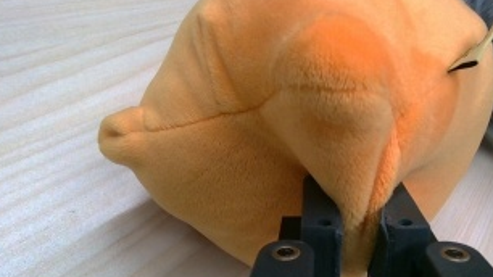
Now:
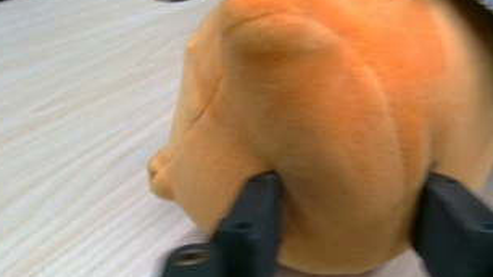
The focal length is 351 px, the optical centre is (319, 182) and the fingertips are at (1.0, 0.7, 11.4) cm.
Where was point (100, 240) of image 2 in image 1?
out of view
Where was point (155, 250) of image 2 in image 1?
[72, 209]
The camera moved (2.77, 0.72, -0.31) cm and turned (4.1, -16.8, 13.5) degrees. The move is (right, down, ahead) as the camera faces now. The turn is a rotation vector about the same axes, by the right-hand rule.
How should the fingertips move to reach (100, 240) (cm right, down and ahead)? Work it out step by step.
Same point in image 1: out of view, so can't triangulate
Estimated depth ~ 16.2 cm
Right of the camera = (x - centre x) * depth / focal length = (100 - 319) * 16.2 / 351 = -10.1 cm
Down from the camera = (y - centre y) * depth / focal length = (240 - 182) * 16.2 / 351 = 2.7 cm
From the fingertips = (right, down, depth) - fingertips = (-10.1, 2.7, 16.2) - (1.0, 0.7, 11.4) = (-11.1, 2.0, 4.8) cm
If I closed now, would that point be between the fingertips? no
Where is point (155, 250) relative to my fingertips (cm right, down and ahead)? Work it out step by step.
Same point in image 1: (72, 209)
Lens distortion: small
Corrected for the turn = (72, 209) rotated by (-4.1, 16.8, -13.5) degrees = (214, 268)
Shift in x = 214 - 155 = 59 px
Pixels from centre = 214 - 319 = -105 px
Depth = (focal length * move right - pixels from centre * move ahead) / shift = (351 * 2.77 - (-105) * (-0.31)) / 59 = (972.27 - 32.55) / 59 = 939.72 / 59 = 15.9 cm
Right of the camera = (x - centre x) * depth / focal length = (155 - 319) * 15.9 / 351 = -7.4 cm
Down from the camera = (y - centre y) * depth / focal length = (250 - 182) * 15.9 / 351 = 3.1 cm
From the fingertips = (right, down, depth) - fingertips = (-7.4, 3.1, 15.9) - (1.0, 0.7, 11.4) = (-8.4, 2.4, 4.5) cm
If I closed now, would that point be between the fingertips? no
